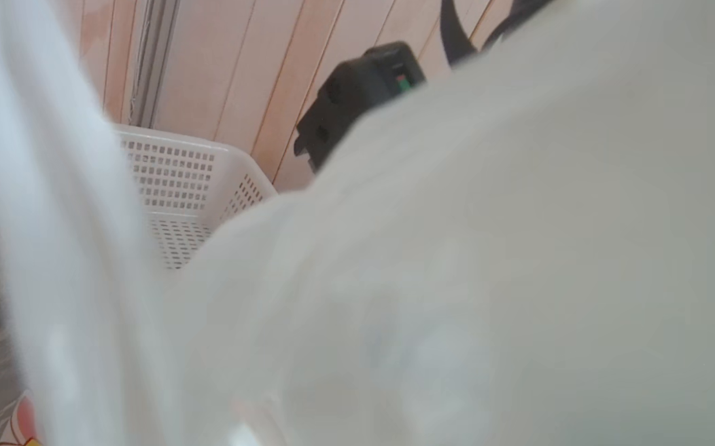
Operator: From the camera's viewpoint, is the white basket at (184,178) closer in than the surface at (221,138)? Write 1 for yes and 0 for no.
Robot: 1
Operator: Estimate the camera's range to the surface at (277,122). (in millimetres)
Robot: 769 mm
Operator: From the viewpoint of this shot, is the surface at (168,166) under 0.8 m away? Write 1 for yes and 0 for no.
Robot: 1
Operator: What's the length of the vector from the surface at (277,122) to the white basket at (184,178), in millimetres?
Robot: 215 mm
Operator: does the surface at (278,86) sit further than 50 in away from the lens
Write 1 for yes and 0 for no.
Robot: 0
